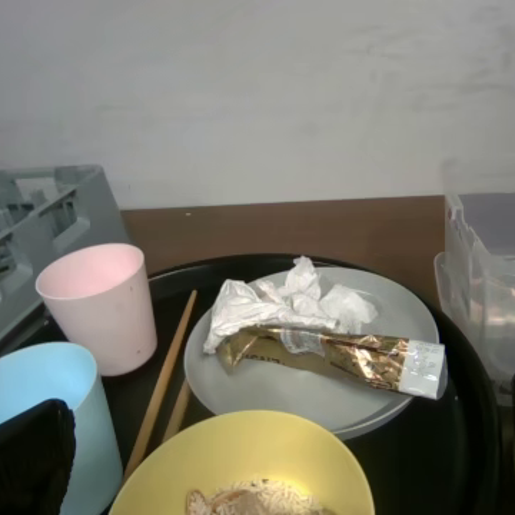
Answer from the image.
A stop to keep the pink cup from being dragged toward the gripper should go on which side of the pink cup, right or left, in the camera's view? Right.
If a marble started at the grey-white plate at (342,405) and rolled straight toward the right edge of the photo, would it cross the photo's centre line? No.
